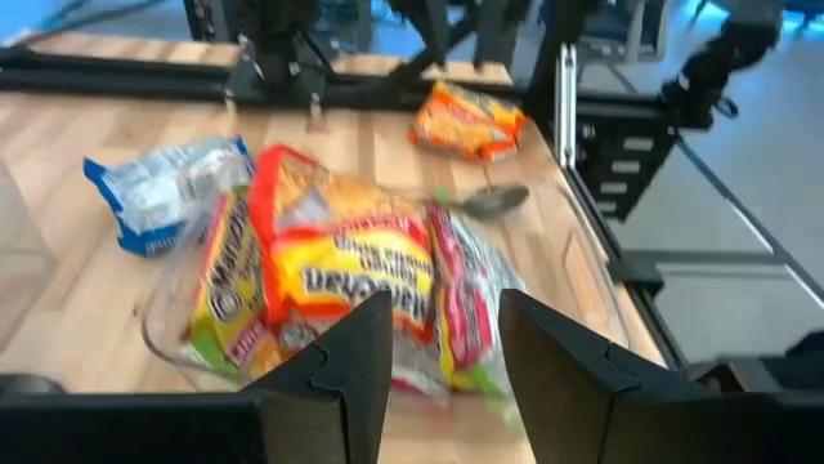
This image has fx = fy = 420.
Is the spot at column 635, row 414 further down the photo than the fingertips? Yes.
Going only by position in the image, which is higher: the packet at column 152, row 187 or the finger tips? In the image, the packet at column 152, row 187 appears higher than the finger tips.
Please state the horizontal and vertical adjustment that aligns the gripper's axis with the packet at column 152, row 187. Go 9 in left and 1 in down.
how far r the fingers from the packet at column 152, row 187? The packet at column 152, row 187 is 14 in away.
